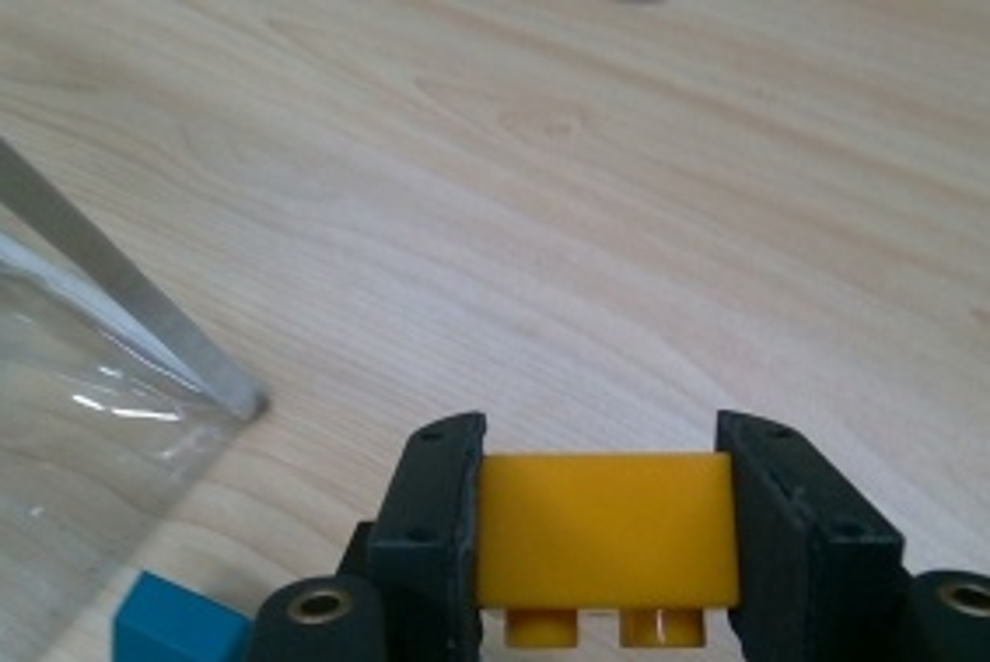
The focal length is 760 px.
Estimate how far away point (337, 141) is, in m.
0.283
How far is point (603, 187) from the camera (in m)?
0.268
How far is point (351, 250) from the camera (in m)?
0.262
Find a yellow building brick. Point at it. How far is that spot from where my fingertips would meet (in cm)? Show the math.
Where the fingertips would meet: pixel (593, 479), depth ≈ 11.2 cm
Yellow building brick: pixel (603, 544), depth ≈ 9.3 cm
Forward = object depth - fingertip depth = 9.3 - 11.2 = -1.9 cm
Right of the fingertips ≈ 0.0 cm
Down from the fingertips ≈ 0.7 cm
Distance = sqrt(forward^2 + right^2 + down^2) = sqrt((-1.9)^2 + 0.0^2 + 0.7^2) = 2.0 cm
